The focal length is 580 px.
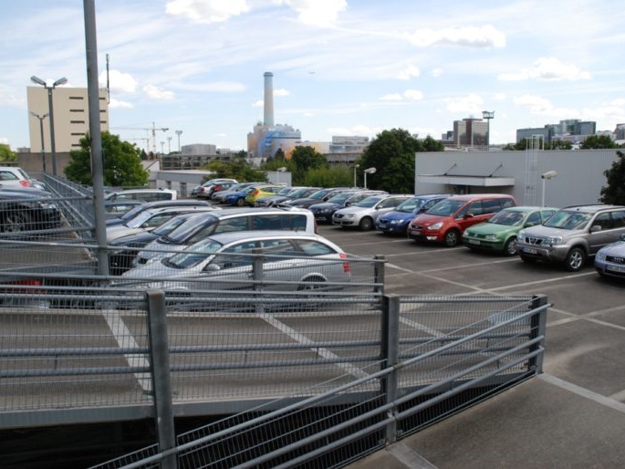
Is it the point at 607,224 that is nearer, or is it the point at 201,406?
the point at 201,406

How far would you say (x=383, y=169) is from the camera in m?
60.7

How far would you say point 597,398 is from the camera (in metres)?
6.58

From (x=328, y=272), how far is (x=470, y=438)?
3.77 meters

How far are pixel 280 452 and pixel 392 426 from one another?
4.57 feet

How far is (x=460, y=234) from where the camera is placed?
19988 mm

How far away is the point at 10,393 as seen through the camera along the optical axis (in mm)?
4646

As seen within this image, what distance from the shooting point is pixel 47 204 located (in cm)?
1213

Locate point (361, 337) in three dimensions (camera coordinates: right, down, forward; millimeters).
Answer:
(489, 1017, 5785)

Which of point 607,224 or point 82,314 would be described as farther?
point 607,224

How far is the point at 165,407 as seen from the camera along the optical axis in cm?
455

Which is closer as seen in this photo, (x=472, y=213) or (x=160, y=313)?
(x=160, y=313)

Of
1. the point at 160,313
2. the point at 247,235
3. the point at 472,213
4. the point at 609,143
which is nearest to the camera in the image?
the point at 160,313

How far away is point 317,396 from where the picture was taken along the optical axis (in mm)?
5008

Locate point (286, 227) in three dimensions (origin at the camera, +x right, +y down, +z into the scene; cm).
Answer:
(-61, -16, 1343)

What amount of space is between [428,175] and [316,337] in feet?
125

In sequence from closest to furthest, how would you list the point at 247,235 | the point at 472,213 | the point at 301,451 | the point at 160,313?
the point at 160,313 → the point at 301,451 → the point at 247,235 → the point at 472,213

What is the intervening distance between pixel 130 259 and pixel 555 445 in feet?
24.4

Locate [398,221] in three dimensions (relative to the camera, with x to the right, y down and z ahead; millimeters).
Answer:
(3281, -506, 22316)

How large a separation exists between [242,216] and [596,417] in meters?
8.76

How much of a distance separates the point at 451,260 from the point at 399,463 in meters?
12.6

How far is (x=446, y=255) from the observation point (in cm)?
1831

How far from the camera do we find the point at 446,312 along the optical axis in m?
6.51
